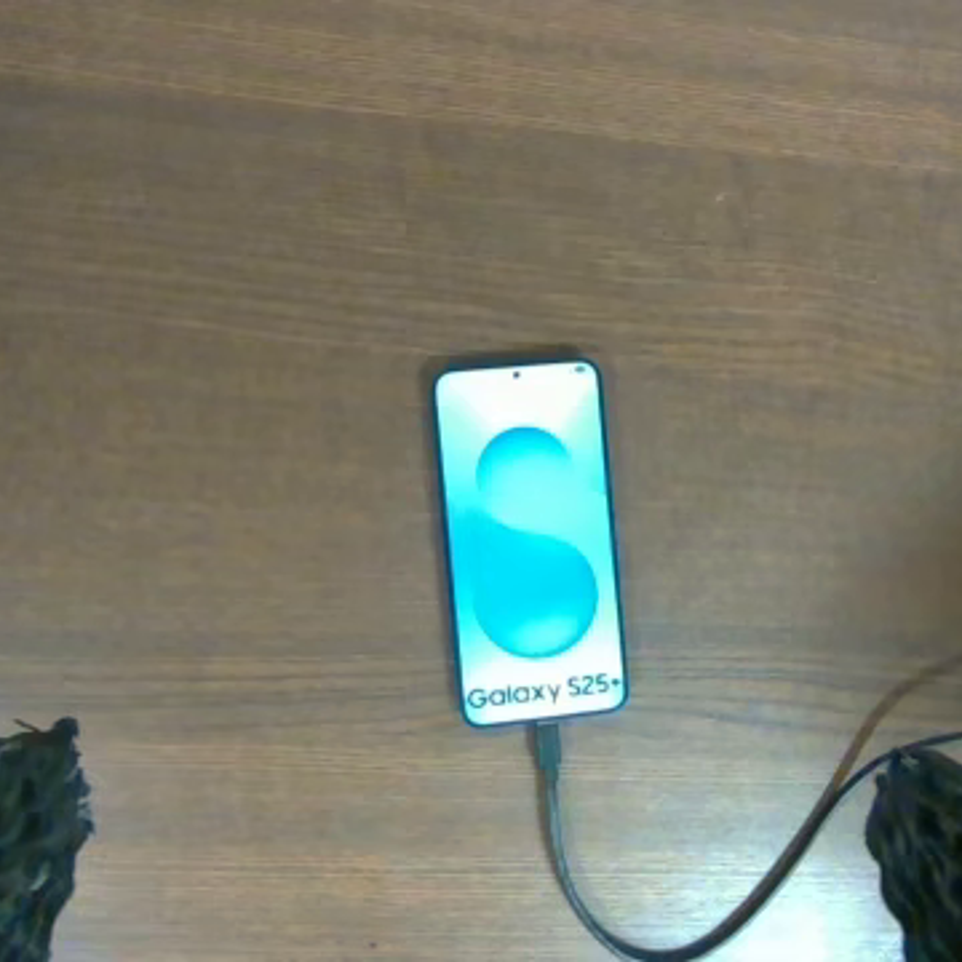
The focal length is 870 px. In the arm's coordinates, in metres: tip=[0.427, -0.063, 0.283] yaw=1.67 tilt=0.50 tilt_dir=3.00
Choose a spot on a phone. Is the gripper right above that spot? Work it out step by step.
Phone: pixel (519, 412)
Going straight down, the gripper lands at: (405, 577)
Gap right in the image ≈ 0.048 m
Gap up in the image ≈ 0.073 m
Image right, in the arm's axes = (cos(yaw), sin(yaw)) = (cos(1.67), sin(1.67)) = (-0.099, 0.995)
Image up, in the arm's axes = (-sin(yaw), cos(yaw)) = (-0.995, -0.099)
Move = gap right · image right + gap up · image up = 0.048 · (-0.099, 0.995) + 0.073 · (-0.995, -0.099) = (-0.077, 0.041) m
Goal = tip + move = (0.427, -0.063) + (-0.077, 0.041) = (0.350, -0.022) m
Distance to move = √((-0.077)² + 0.041²) = 0.087 m
Lined up (within 0.02 m)? 0.087 ≥ 0.02, so no
